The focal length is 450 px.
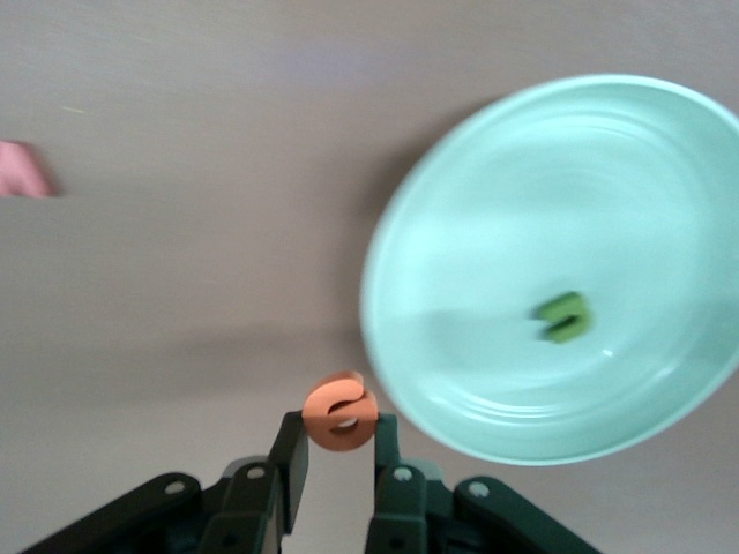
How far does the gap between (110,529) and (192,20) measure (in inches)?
7.31

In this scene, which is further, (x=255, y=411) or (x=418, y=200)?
(x=255, y=411)

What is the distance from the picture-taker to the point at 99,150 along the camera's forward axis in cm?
20.1

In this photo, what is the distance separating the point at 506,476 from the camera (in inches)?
10.97

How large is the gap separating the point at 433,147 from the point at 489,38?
5.1 cm

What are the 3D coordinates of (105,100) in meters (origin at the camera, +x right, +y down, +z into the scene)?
(-0.117, -0.078, 0.193)

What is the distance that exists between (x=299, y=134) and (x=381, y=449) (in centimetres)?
14.1

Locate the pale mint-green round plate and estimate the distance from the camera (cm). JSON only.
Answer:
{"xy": [485, 208], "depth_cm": 21.4}

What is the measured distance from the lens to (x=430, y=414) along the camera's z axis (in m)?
0.238

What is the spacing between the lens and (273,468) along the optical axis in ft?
0.398

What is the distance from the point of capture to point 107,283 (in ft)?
0.732

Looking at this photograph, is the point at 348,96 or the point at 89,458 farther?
the point at 89,458

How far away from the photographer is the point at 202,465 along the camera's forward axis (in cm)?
26.6

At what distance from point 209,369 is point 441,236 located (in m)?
0.144

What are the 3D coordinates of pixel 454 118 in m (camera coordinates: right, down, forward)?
(0.037, -0.073, 0.203)

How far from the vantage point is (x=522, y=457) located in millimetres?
246

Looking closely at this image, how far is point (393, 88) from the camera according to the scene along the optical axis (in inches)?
7.78

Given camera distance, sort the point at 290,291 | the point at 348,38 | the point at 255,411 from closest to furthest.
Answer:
the point at 348,38 → the point at 290,291 → the point at 255,411
